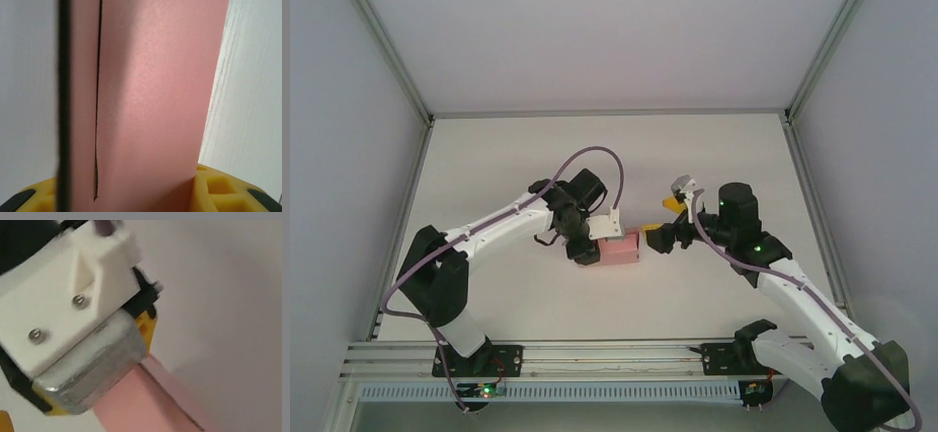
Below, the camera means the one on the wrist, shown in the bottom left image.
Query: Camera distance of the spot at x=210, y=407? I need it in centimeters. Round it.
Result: 33 cm
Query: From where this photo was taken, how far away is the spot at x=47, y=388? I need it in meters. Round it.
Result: 0.15 m
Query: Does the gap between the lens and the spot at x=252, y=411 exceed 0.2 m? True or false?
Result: true
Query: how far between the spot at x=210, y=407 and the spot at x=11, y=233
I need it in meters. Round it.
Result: 0.21 m
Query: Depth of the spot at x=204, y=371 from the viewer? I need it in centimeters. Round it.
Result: 35 cm
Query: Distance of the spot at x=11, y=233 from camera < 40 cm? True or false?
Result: true
